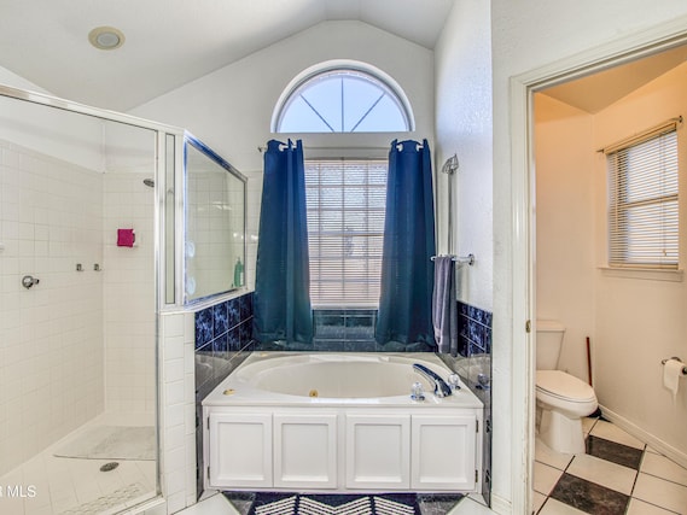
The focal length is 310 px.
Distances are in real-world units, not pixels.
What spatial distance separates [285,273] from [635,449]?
2530 mm

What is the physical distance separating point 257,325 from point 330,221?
98 cm

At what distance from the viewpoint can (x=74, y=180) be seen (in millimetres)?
2004

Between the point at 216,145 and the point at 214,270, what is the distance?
108 centimetres

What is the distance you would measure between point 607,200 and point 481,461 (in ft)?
6.69

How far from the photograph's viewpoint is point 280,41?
2.47m

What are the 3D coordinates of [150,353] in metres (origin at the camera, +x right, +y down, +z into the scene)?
(-1.05, 0.53, 1.67)

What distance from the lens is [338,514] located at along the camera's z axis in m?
1.47

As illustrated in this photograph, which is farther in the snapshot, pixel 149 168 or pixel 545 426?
pixel 545 426

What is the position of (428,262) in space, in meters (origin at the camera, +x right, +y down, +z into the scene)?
(0.61, 0.03, 2.27)

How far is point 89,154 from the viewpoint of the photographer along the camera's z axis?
208cm

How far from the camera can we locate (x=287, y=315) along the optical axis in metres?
2.28

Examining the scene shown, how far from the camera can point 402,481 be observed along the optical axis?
1.58 m

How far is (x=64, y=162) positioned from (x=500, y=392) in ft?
9.30

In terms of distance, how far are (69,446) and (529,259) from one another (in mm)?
2757

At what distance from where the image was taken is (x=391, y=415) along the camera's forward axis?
1578 millimetres

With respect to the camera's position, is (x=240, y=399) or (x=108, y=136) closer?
(x=240, y=399)

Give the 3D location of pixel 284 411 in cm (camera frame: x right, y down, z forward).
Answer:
(-31, 79, 159)

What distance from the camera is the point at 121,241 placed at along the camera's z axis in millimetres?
2158

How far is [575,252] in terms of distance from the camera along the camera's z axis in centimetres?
240

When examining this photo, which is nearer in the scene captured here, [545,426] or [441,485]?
[441,485]
